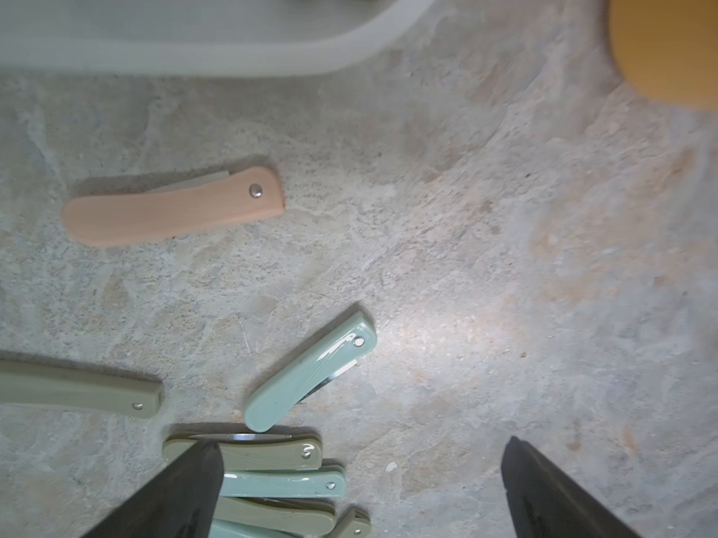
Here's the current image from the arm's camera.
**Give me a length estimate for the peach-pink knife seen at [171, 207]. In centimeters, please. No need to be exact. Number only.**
10

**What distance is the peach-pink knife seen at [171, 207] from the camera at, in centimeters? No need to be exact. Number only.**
14

